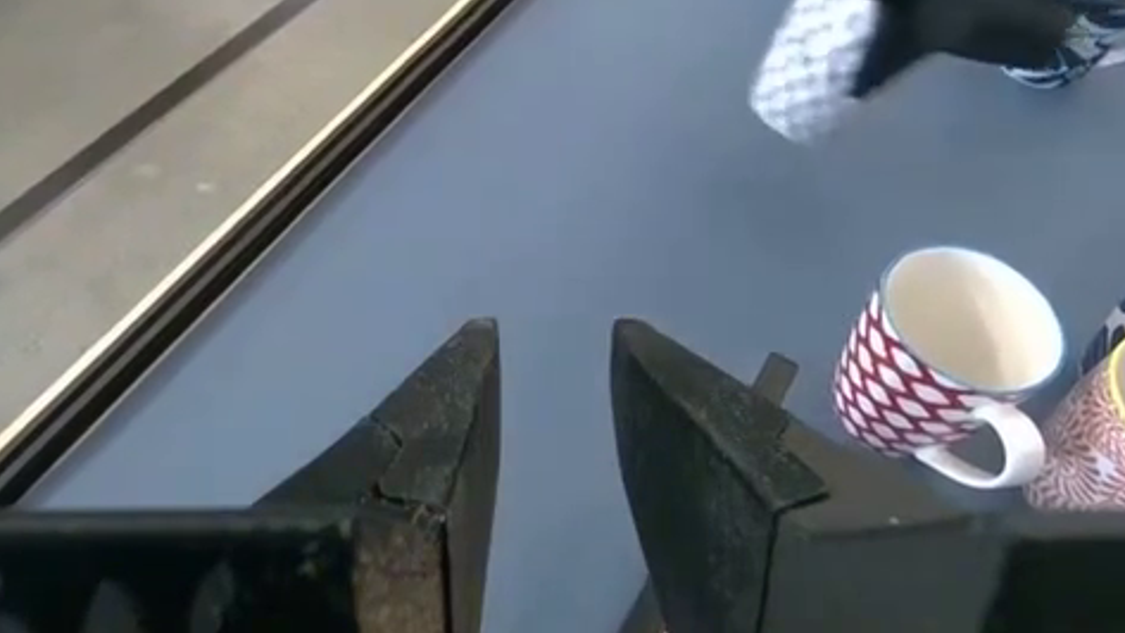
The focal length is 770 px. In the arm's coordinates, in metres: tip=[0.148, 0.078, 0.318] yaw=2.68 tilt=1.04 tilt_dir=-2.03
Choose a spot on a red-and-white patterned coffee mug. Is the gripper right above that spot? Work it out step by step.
Red-and-white patterned coffee mug: at (964, 308)
Spot straight below the gripper: below the picture
Offset right in the picture: about 0.243 m
Offset up in the picture: about 0.169 m
Picture right, in the arm's axes = (cos(yaw), sin(yaw)) = (cos(2.68), sin(2.68)) = (-0.895, 0.445)
Picture up, in the arm's axes = (-sin(yaw), cos(yaw)) = (-0.445, -0.895)
Move = offset right * picture right + offset up * picture up = 0.243 * (-0.895, 0.445) + 0.169 * (-0.445, -0.895) = (-0.293, -0.043) m
Target = tip + move = (0.148, 0.078) + (-0.293, -0.043) = (-0.145, 0.035) m
Length of the move = sqrt((-0.293)^2 + (-0.043)^2) = 0.296 m
Lined up (within 0.02 m)? 0.296 >= 0.02, so no
